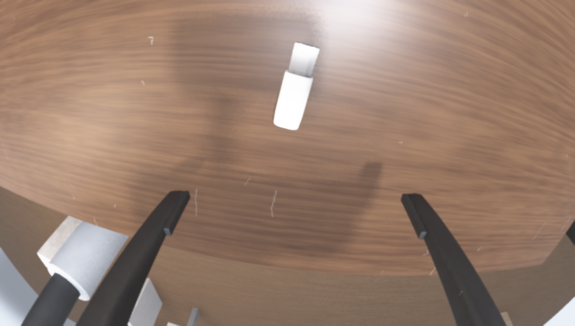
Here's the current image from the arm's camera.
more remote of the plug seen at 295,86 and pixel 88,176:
Pixel 88,176
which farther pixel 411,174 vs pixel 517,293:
Pixel 517,293
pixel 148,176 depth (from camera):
7 inches
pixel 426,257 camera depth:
8 inches
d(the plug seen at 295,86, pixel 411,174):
4 inches
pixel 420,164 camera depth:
6 inches
